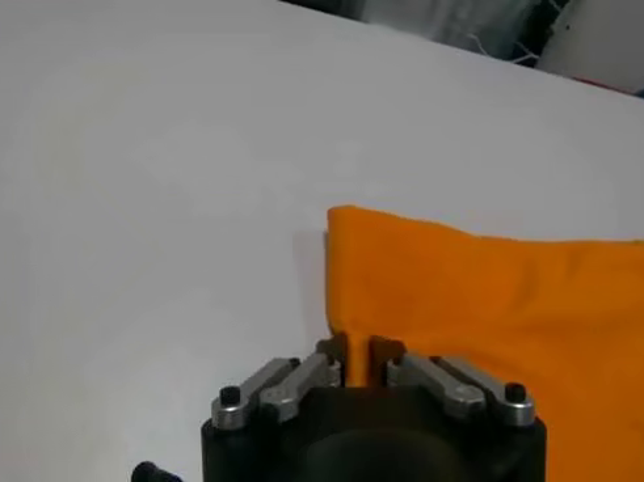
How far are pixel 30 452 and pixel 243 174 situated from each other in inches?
7.55

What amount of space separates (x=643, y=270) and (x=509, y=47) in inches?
74.99

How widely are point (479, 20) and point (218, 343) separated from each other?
200.2cm

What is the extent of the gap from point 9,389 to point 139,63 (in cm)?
27.0

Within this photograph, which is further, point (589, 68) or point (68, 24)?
point (589, 68)

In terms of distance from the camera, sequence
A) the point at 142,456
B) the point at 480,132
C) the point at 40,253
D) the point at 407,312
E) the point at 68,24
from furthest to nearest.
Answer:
1. the point at 480,132
2. the point at 68,24
3. the point at 407,312
4. the point at 40,253
5. the point at 142,456

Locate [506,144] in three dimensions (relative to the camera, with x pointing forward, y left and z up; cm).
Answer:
(42.5, -18.6, 9.6)

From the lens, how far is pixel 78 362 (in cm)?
19.2

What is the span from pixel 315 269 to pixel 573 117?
0.437 m

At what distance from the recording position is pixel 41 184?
251mm

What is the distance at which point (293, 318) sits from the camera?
23.4 centimetres

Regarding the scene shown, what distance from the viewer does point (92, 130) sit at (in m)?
0.290

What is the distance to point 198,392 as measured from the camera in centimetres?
19.6

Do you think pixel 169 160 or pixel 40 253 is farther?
pixel 169 160

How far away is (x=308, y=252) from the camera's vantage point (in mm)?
268

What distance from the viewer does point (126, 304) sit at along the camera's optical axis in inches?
8.48

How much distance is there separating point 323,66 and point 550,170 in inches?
9.74

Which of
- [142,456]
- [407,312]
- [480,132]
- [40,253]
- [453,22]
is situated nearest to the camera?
[142,456]

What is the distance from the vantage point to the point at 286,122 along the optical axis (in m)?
0.352

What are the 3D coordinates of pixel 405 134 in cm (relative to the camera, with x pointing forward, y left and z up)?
(38.7, -7.6, 9.6)

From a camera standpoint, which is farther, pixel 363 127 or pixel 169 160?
pixel 363 127

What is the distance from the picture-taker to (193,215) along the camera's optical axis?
264 millimetres

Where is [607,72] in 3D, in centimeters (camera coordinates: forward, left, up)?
(197.8, -135.3, 79.6)
